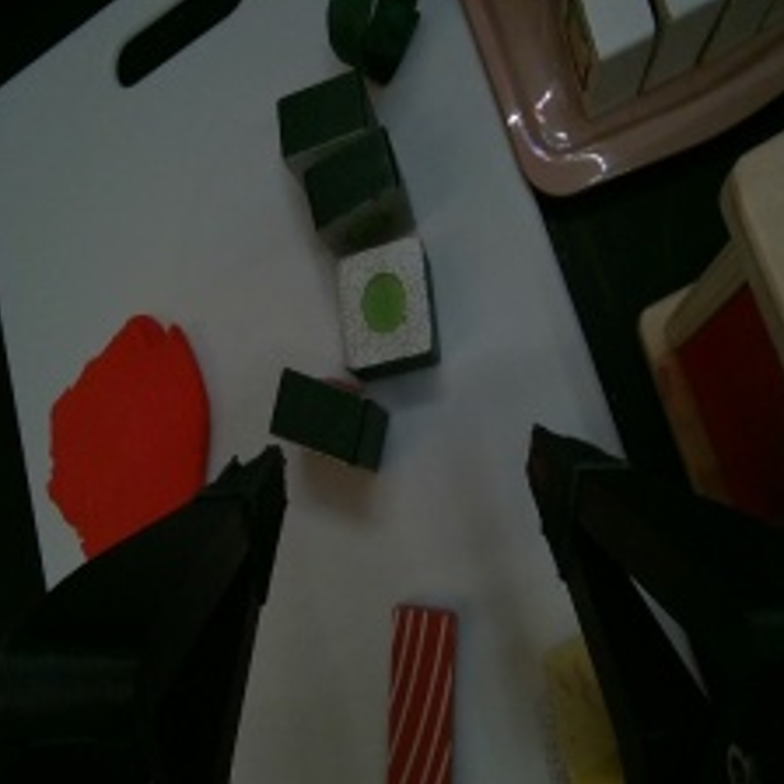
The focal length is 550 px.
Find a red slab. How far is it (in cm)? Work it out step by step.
Pixel: (127, 425)
Endpoints: (50, 478), (201, 383)
Size in the image = √((201 - 50)² + (478 - 383)²) = 178 px
True size ≈ 8.5 cm
Distance = focal length · true size / size in the image = 550 · 8.5 / 178 = 26.3 cm
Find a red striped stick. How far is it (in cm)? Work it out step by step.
Pixel: (418, 694)
Endpoints: (388, 725), (451, 727)
Size in the image = √((451 - 388)² + (727 - 725)²) = 63 px
True size ≈ 2.4 cm
Distance = focal length · true size / size in the image = 550 · 2.4 / 63 = 21.0 cm
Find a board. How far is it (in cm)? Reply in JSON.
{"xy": [176, 162], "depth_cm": 27.1}
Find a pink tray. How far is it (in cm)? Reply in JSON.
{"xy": [596, 127], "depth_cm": 22.0}
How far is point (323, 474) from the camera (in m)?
0.234
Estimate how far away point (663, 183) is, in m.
0.217
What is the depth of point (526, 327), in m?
0.221
